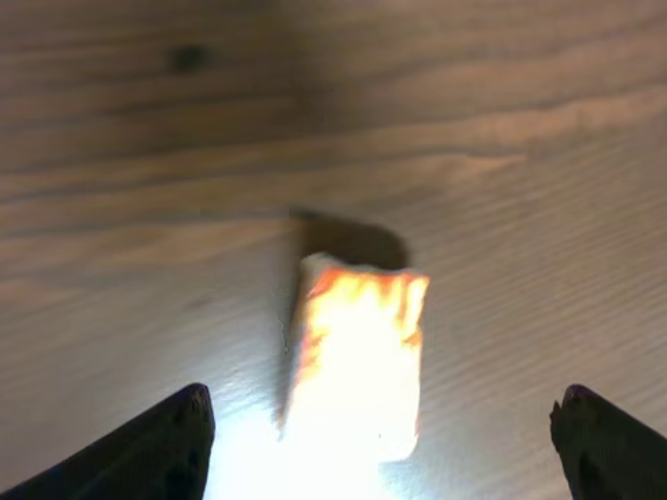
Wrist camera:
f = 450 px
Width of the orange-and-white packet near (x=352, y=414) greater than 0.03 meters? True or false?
true
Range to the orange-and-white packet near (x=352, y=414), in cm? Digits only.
16.9
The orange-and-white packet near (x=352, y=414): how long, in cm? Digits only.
7.2
